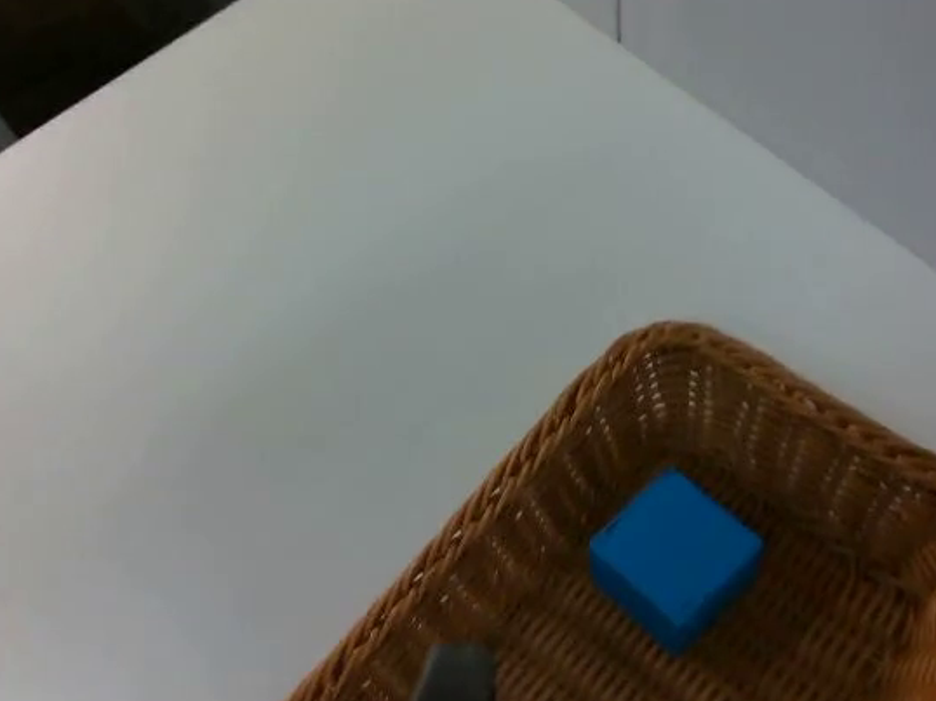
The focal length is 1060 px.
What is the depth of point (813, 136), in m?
0.547
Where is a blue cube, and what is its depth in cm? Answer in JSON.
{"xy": [672, 559], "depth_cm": 42.2}
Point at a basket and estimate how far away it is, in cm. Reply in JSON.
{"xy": [842, 679], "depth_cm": 44.1}
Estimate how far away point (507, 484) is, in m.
0.447
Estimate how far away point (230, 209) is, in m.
0.623
